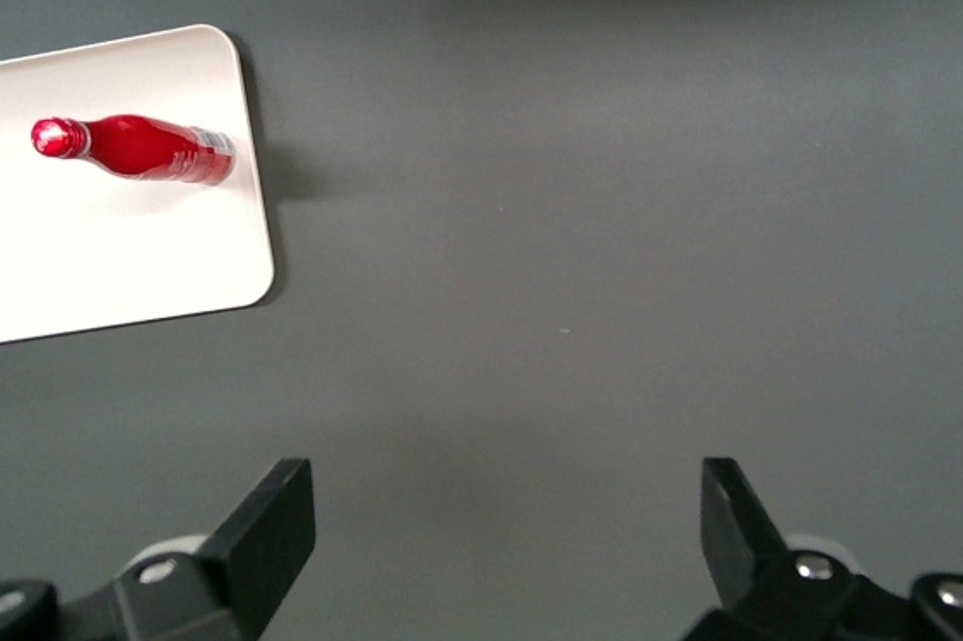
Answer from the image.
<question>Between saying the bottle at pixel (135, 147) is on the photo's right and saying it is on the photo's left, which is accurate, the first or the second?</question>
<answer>the second</answer>
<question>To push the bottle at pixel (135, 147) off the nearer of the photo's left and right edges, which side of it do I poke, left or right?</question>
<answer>right</answer>
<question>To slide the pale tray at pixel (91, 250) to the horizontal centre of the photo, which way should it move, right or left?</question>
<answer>right</answer>
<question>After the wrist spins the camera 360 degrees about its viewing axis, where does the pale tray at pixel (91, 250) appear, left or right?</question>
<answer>left</answer>
